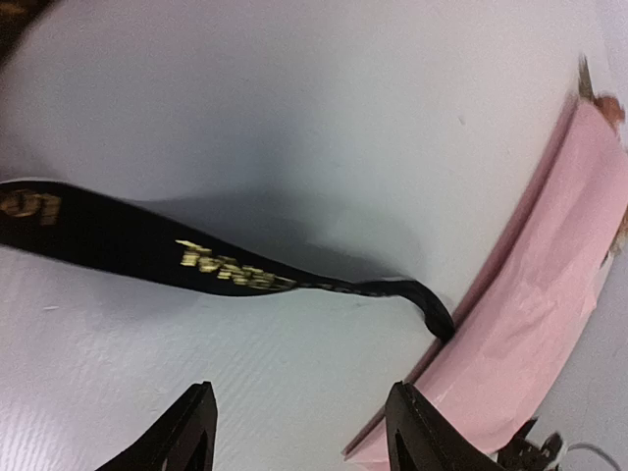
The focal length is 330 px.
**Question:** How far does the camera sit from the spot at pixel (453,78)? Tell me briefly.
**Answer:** Somewhere near 6.2 inches.

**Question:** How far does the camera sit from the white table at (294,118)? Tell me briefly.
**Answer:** Somewhere near 4.8 inches.

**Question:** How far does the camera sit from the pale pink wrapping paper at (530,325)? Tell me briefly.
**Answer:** Somewhere near 8.7 inches.

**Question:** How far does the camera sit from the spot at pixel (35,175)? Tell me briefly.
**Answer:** Somewhere near 3.3 inches.

